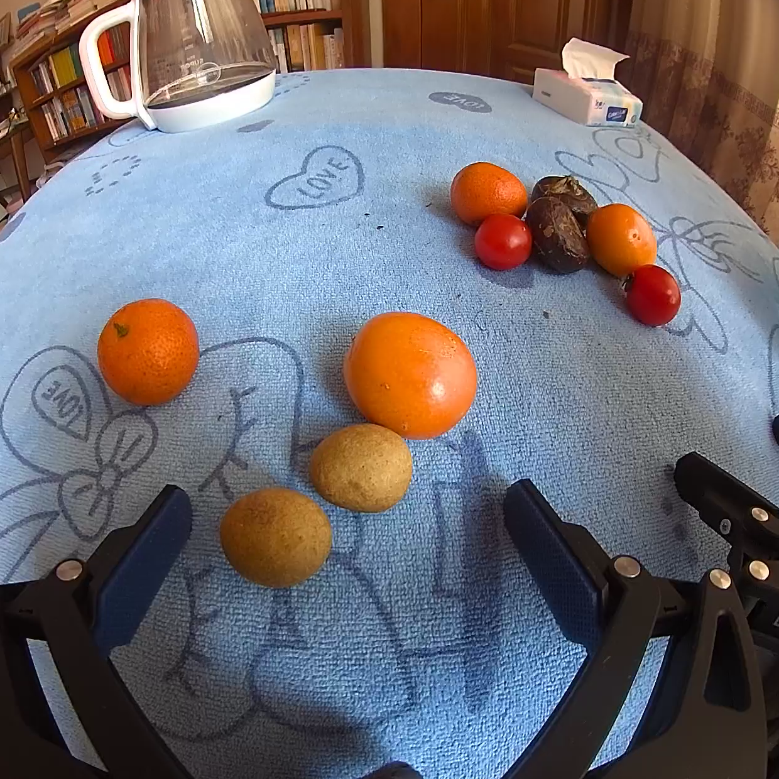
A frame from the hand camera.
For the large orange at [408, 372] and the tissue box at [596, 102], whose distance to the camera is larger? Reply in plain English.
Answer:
Farther: the tissue box
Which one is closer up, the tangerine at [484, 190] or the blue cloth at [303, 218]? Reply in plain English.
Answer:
The tangerine is closer to the camera.
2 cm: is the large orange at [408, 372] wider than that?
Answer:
yes
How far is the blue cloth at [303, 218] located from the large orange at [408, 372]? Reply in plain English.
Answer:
They're about 12.8 cm apart.
